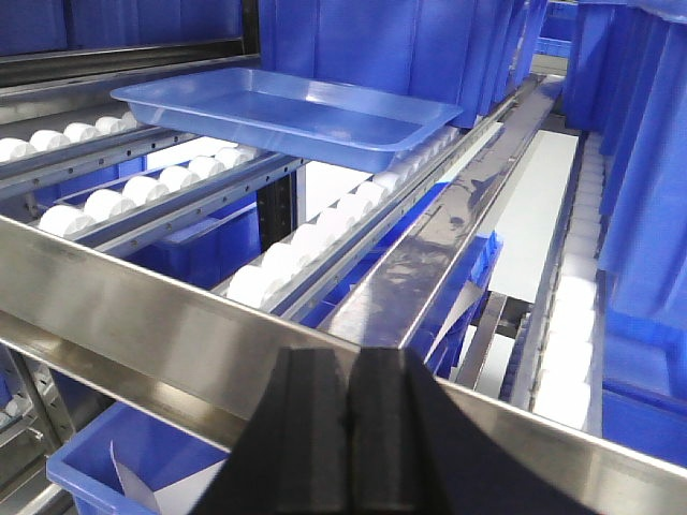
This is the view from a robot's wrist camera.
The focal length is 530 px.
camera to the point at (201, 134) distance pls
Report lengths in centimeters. The camera's distance to the point at (201, 134) comes out to 52.9 cm.
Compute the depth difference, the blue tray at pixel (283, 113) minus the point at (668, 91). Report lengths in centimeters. The additional distance from the camera to the blue tray at pixel (283, 113), beyond the point at (668, 91), is 37.0 cm.
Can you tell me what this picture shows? A metal rack with rows of white rollers holds a shallow blue tray, with more blue plastic containers around it and a dark gripper at the bottom edge.
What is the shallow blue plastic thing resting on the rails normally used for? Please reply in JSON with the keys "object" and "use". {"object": "tray", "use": "holding and carrying items"}
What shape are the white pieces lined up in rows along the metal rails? Round, like small wheels
